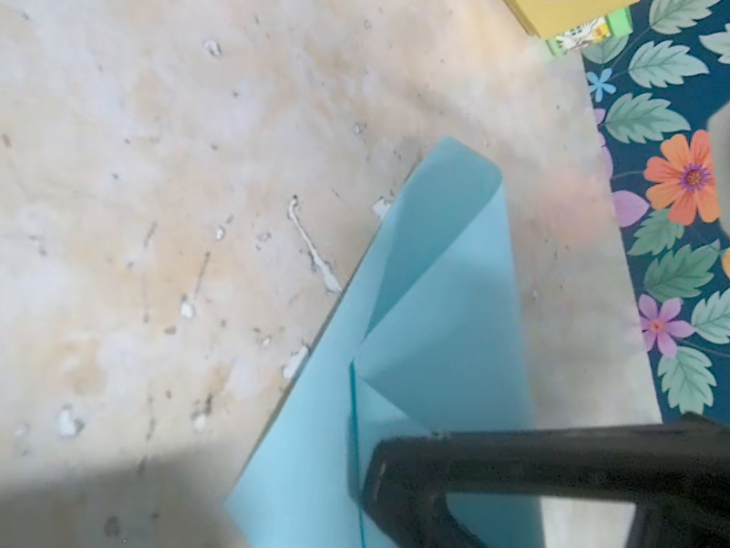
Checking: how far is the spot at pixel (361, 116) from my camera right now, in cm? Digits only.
15.9
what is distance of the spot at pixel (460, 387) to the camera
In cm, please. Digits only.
15.3
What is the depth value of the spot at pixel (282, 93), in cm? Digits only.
12.9
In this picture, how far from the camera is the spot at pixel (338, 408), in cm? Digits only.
12.7
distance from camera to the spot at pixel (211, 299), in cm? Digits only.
10.3
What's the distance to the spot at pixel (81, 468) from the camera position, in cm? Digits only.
7.9
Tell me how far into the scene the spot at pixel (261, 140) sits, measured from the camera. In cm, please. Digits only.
12.0
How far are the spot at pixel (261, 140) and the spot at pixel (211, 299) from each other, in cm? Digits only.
3.4
